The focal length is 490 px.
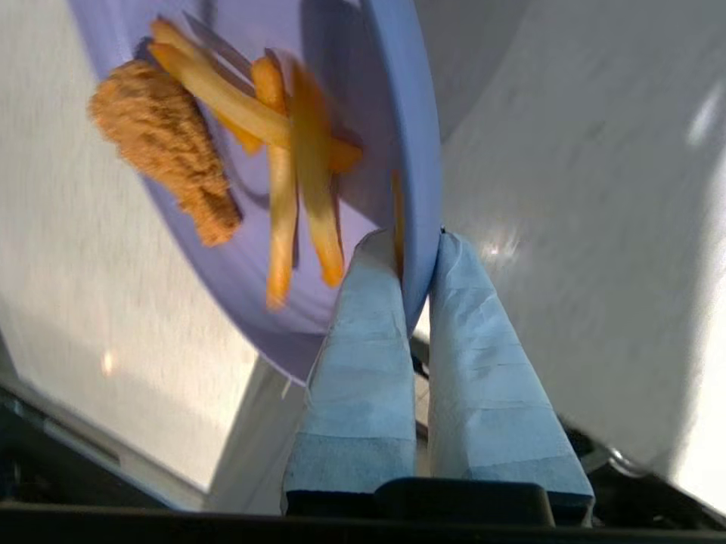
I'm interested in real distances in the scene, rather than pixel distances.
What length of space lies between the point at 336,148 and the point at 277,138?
0.02 metres

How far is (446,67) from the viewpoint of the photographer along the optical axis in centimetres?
16.9

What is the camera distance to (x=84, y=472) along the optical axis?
1.574 feet

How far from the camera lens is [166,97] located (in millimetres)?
179

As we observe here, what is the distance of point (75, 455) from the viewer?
486 millimetres

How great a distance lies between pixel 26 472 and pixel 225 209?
17.21 inches

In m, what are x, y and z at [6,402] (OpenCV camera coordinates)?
(-0.366, 0.134, 0.497)

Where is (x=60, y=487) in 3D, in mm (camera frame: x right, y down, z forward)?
(-295, 210, 470)

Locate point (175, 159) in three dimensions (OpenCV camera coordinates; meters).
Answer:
(-0.073, -0.044, 0.189)

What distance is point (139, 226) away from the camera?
0.28 m

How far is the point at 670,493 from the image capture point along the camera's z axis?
0.828ft

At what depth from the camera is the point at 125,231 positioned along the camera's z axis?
29.1 centimetres

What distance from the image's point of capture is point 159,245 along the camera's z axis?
0.950 feet

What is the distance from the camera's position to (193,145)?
0.622ft
